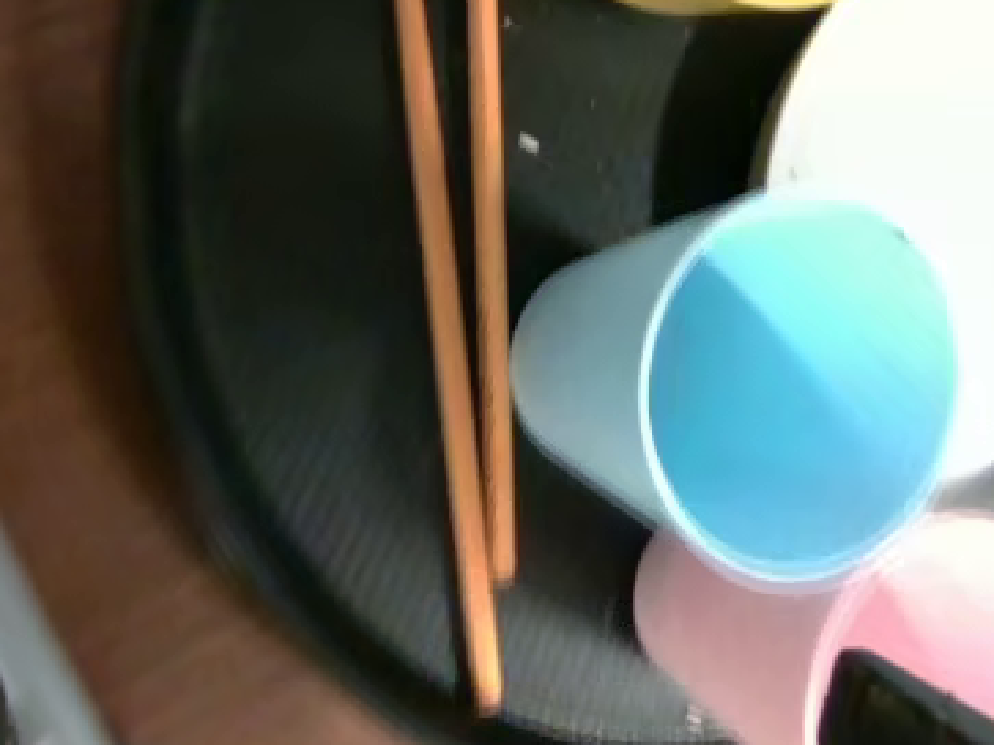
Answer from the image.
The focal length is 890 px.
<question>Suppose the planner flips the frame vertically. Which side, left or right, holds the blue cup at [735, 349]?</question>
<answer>Right</answer>
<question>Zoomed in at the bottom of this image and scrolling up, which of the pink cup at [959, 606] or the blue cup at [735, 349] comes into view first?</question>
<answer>The pink cup</answer>
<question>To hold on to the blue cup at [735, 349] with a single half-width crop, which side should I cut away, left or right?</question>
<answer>Left</answer>
